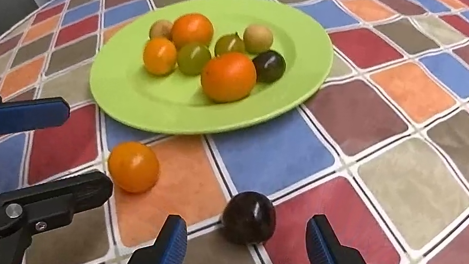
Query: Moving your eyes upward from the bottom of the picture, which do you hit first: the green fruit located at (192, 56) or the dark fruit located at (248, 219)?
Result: the dark fruit
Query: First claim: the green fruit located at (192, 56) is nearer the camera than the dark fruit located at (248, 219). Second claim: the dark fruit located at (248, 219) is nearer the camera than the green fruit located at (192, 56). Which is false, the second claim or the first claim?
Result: the first claim
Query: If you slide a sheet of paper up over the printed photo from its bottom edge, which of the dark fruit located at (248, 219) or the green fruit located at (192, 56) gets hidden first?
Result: the dark fruit
